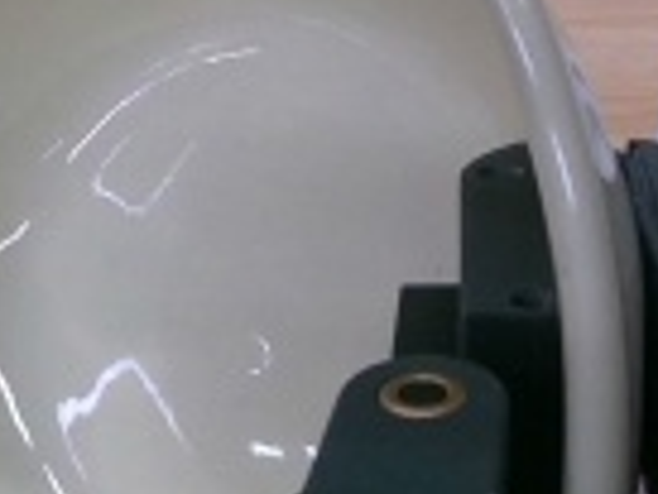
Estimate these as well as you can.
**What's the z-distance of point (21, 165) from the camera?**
18.9 cm

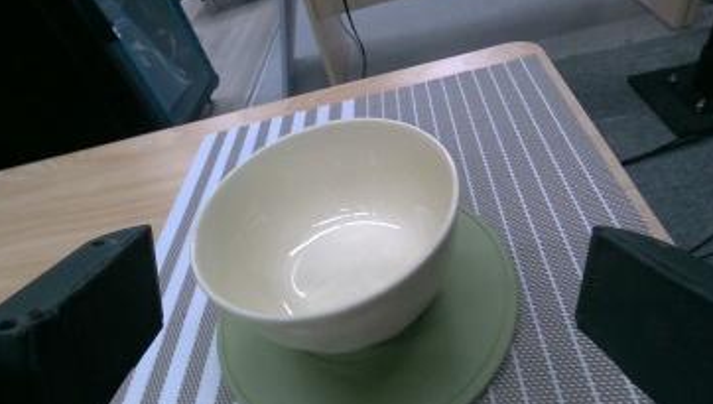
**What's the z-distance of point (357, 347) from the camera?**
17.5 cm

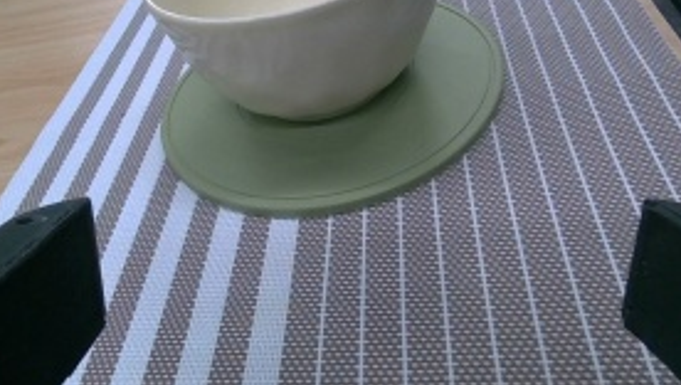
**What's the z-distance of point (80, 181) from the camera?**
24.4 cm

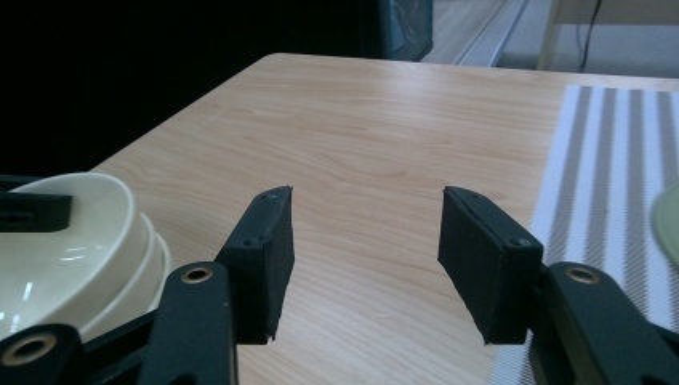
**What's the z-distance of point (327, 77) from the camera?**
52.9 cm

